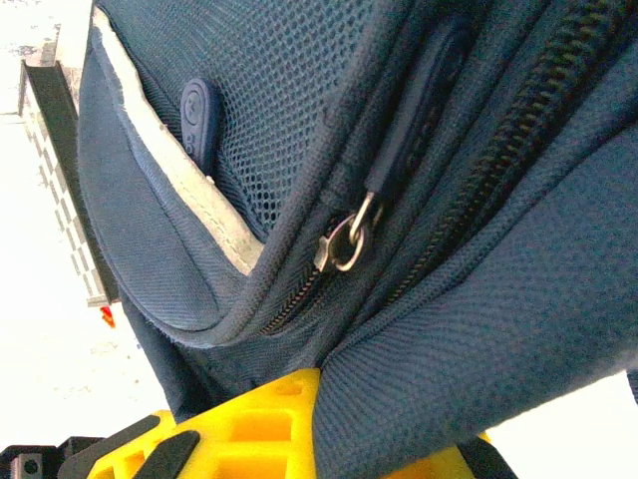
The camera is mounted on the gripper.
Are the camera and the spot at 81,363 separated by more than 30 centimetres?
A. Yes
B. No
A.
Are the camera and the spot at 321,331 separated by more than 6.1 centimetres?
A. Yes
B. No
A.
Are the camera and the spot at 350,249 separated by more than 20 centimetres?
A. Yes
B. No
B.
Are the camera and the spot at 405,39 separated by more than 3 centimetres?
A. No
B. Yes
B.
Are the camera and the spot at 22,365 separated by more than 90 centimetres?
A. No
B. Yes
A.
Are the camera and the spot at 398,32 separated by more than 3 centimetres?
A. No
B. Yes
B.
